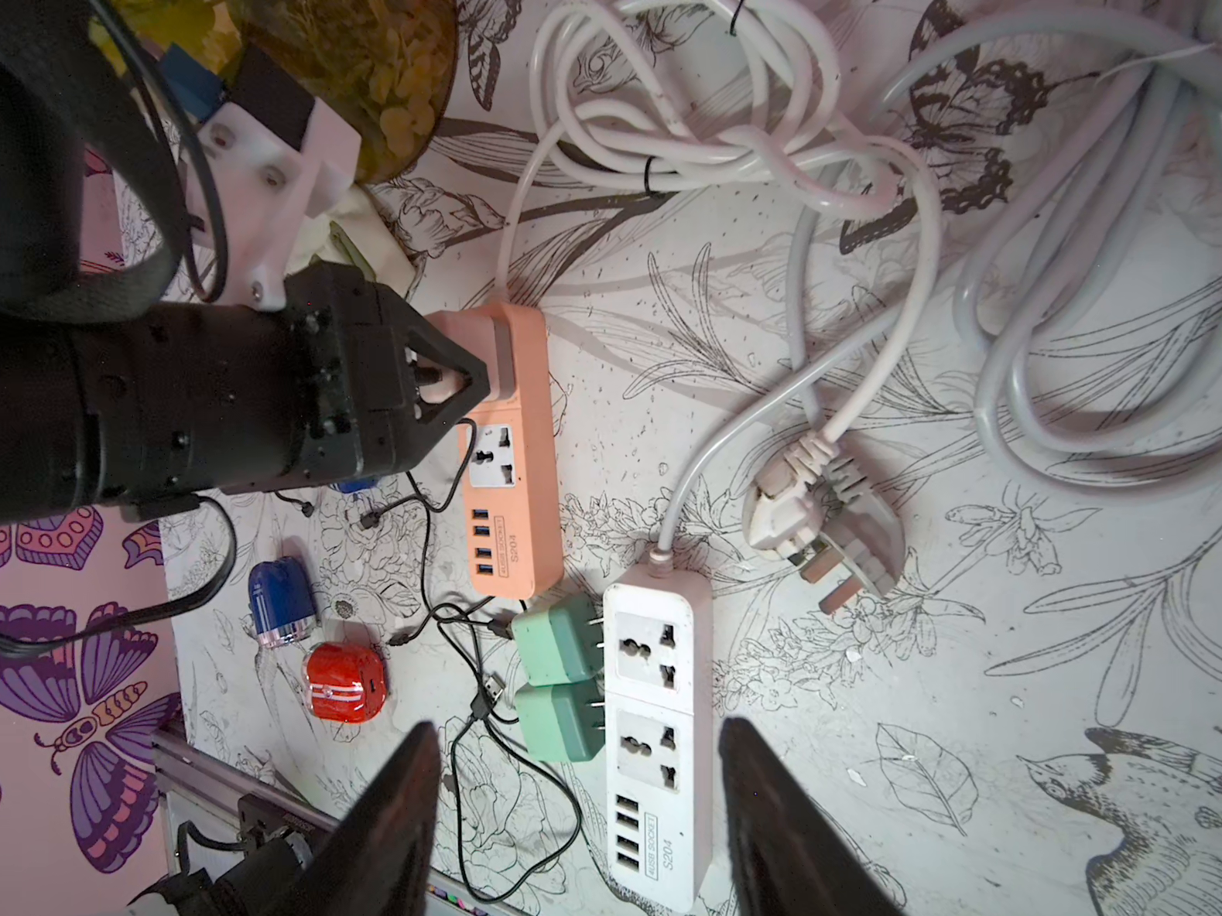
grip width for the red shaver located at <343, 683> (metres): 0.063
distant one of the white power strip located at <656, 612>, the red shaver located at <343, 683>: red shaver
